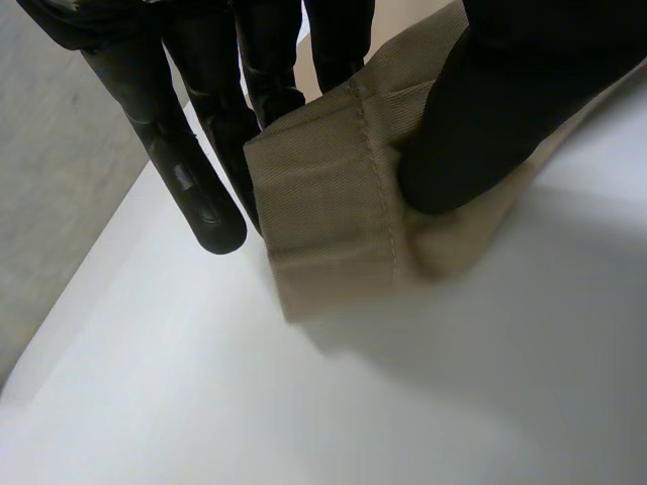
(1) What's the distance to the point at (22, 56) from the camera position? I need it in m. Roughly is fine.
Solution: 0.41 metres.
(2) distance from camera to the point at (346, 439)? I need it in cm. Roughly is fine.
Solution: 12 centimetres.
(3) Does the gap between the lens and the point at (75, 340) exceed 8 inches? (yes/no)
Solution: Yes.
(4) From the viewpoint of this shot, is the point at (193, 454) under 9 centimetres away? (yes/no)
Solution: No.
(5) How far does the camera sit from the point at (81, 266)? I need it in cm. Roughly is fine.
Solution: 48 centimetres.
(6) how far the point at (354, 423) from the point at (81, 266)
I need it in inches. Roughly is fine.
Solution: 19 inches.
